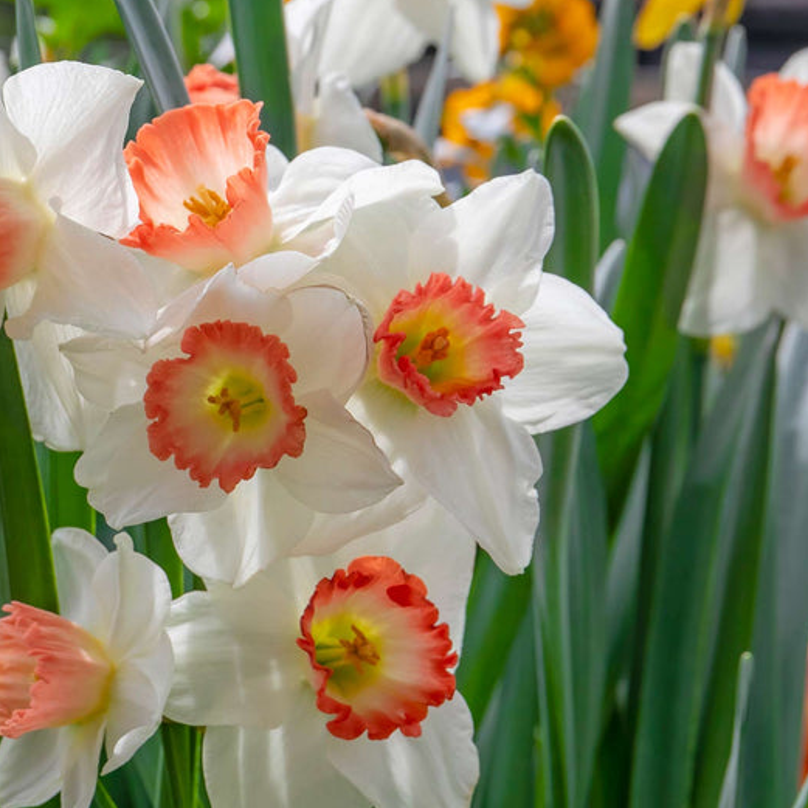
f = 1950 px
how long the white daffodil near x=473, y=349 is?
0.08 meters
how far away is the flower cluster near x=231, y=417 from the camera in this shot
0.36 meters
